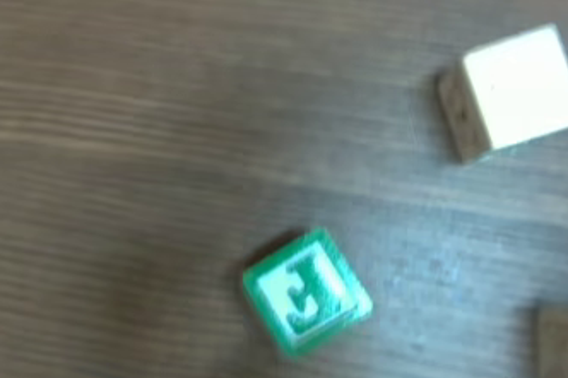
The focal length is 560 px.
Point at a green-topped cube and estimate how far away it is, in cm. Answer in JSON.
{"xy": [308, 298], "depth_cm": 16.9}
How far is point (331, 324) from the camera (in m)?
0.17
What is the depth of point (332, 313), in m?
0.17
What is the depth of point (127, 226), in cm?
20.6
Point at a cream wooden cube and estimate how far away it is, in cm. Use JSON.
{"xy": [510, 96], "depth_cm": 16.8}
